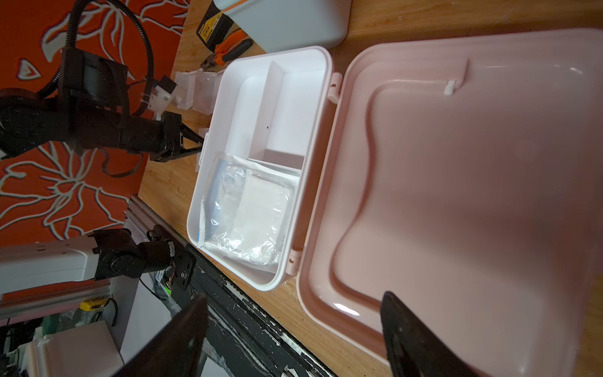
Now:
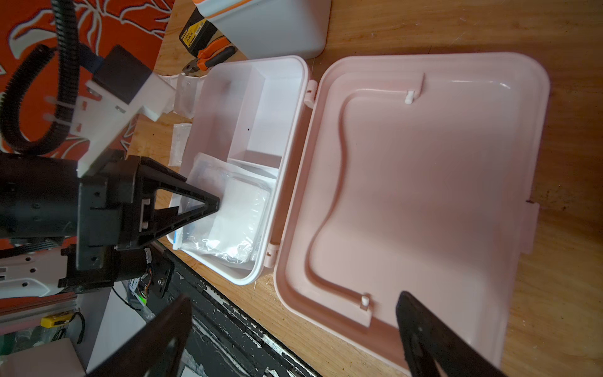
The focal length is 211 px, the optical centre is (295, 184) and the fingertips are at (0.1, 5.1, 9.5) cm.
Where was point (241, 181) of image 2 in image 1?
[262, 179]
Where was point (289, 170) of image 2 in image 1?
[312, 169]
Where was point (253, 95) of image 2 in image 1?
[272, 90]
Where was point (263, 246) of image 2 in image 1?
[286, 248]
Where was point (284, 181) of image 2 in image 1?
[307, 181]
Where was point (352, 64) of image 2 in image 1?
[381, 53]
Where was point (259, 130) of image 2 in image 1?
[280, 128]
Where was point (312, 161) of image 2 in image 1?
[337, 159]
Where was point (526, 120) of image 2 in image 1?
[600, 110]
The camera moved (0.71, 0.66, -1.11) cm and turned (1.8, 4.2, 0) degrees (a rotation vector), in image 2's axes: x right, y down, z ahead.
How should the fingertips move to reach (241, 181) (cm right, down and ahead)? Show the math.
Same point in image 1: (262, 179)
Lens distortion: small
With the camera's turn undone = (262, 179) rotated by (-1.8, -4.2, 0) degrees = (246, 186)
Disparity in x = 246 − 241 = 5 px, too small to triangulate
Depth ≈ 23.7 cm
Right of the camera = (x − centre x) × depth / focal length = (241 − 295) × 23.7 / 211 = -6.1 cm
Down from the camera = (y − centre y) × depth / focal length = (181 − 184) × 23.7 / 211 = -0.3 cm
From the fingertips = (right, down, depth) − fingertips = (-6.1, -0.3, 23.7) − (0.1, 5.1, 9.5) = (-6.2, -5.4, 14.2) cm
Is that point where the fingertips would close? no
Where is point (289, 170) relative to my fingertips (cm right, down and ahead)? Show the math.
Same point in image 1: (312, 169)
Lens distortion: small
With the camera's turn undone = (312, 169) rotated by (-1.8, -4.2, 0) degrees = (296, 176)
Disparity in x = 296 − 289 = 7 px, too small to triangulate
Depth ≈ 20.6 cm
Right of the camera = (x − centre x) × depth / focal length = (289 − 295) × 20.6 / 211 = -0.6 cm
Down from the camera = (y − centre y) × depth / focal length = (170 − 184) × 20.6 / 211 = -1.4 cm
From the fingertips = (right, down, depth) − fingertips = (-0.6, -1.4, 20.6) − (0.1, 5.1, 9.5) = (-0.7, -6.5, 11.1) cm
Is that point where the fingertips would close? no
